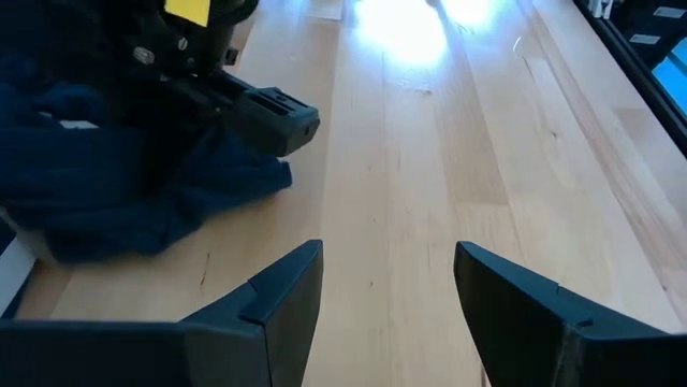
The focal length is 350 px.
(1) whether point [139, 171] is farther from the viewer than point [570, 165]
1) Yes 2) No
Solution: 2
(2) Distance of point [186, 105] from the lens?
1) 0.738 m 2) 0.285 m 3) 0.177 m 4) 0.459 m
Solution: 3
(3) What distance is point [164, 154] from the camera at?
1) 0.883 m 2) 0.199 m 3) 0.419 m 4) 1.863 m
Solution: 2
